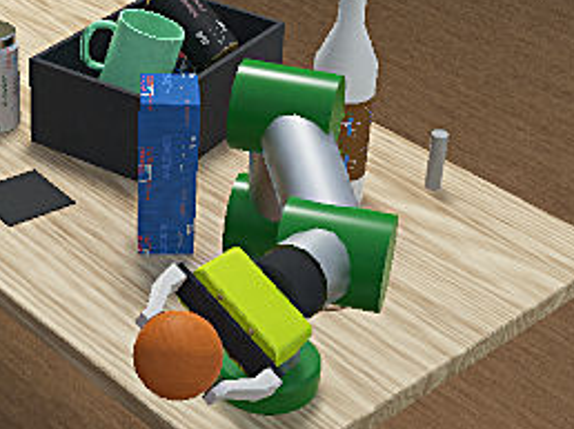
Tell me whether point (x=297, y=383) is closer to the camera than the mug at pixel (x=136, y=47). Answer: Yes.
Tell me whether point (x=67, y=23) is closer to the camera than the tile at pixel (x=21, y=198). Answer: No.
Tell me whether point (x=101, y=45) is closer to the camera than the box at pixel (x=167, y=163). Answer: No.
